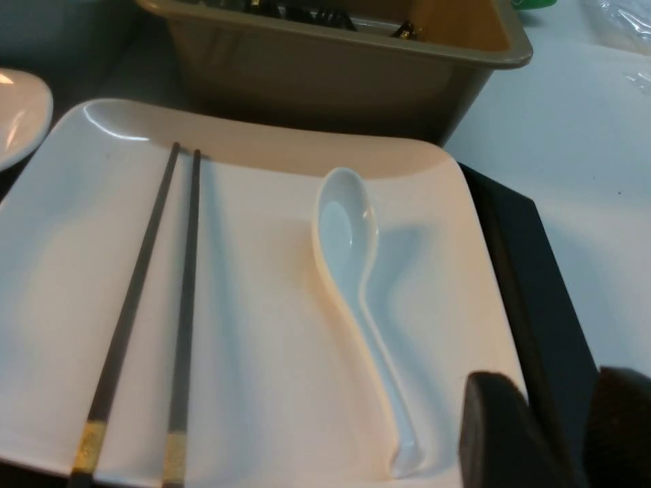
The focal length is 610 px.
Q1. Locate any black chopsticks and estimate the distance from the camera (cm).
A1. column 133, row 298, 28 centimeters

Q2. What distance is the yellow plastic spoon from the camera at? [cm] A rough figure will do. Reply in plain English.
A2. This photo doesn't show any yellow plastic spoon.

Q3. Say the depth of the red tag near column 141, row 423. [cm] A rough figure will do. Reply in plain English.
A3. The camera can't see the red tag from here.

